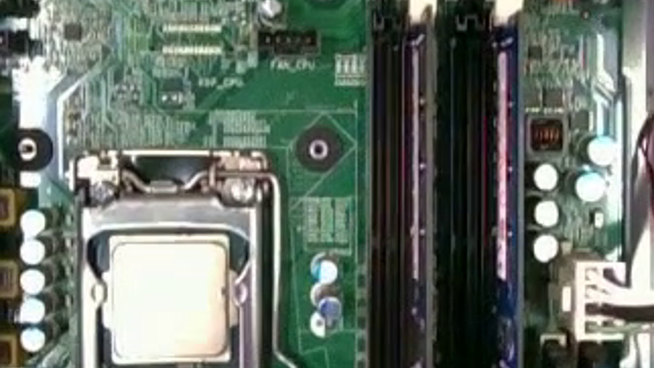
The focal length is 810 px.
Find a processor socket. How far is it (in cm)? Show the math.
Location: (171, 297)
Opposite edges: (80, 288), (273, 283)
Size in pixels = √((273 - 80)² + (288 - 283)²) = 193 px
Physical size ≈ 4.8 cm
Distance = focal length × physical size / size in pixels = 810 × 4.8 / 193 = 20.1 cm
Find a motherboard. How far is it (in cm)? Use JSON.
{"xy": [189, 49], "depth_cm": 20.8}
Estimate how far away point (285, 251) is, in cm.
20.9
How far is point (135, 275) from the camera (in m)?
0.20
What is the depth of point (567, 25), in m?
0.21
